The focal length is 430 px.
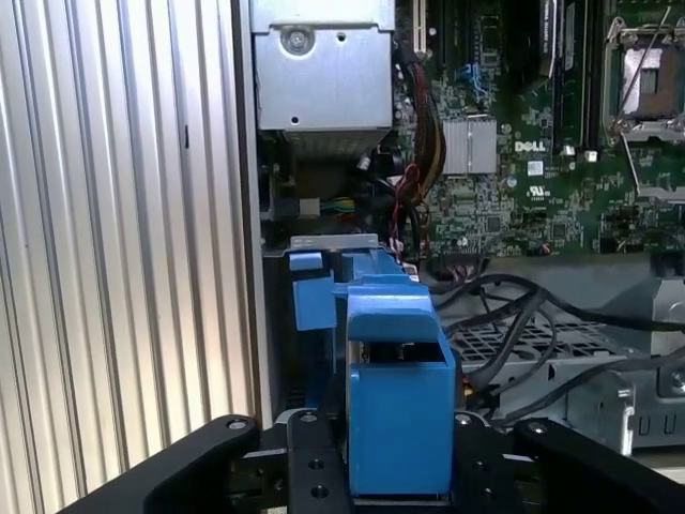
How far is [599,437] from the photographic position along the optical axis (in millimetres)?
256

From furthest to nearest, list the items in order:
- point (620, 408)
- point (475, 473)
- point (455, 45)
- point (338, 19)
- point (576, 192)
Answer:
1. point (576, 192)
2. point (455, 45)
3. point (620, 408)
4. point (338, 19)
5. point (475, 473)

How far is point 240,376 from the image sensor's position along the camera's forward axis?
0.38 metres

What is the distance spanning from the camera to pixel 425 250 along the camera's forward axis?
1.162 ft

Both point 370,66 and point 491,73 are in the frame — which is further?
point 491,73

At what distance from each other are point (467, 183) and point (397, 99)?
9.1 centimetres

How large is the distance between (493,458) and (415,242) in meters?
0.27

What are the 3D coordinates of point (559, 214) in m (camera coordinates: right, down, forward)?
(0.186, -0.041, 0.360)

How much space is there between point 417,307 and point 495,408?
23.1 centimetres

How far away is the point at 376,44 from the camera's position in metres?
0.20

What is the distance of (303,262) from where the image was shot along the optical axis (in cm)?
21.2

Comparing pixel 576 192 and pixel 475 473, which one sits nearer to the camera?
pixel 475 473

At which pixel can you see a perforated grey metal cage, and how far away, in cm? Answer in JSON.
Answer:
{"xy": [535, 354], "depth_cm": 30.0}

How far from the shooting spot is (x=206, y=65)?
347 mm

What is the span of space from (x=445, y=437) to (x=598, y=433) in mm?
222

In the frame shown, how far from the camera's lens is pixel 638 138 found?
34.4cm

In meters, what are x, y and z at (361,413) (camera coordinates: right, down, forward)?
(0.004, 0.033, 0.093)

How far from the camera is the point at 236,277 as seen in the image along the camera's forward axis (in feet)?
1.21

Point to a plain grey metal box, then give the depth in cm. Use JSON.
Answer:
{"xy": [322, 64], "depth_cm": 19.5}
